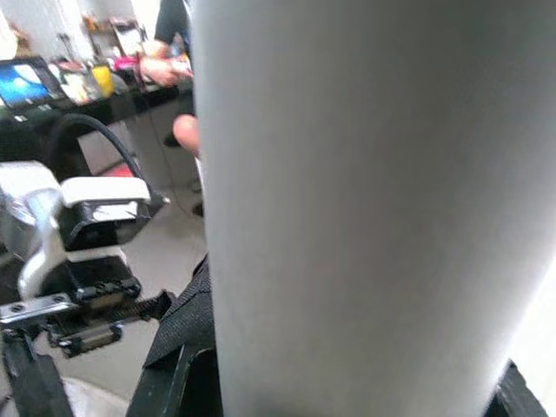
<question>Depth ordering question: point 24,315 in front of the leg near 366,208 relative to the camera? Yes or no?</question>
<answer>No</answer>
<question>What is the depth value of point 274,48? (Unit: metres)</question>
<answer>0.040 metres from the camera.</answer>
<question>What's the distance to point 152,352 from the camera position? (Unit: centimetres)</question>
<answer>6.6 centimetres from the camera.</answer>
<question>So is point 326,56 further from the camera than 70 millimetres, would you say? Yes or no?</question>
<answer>No</answer>
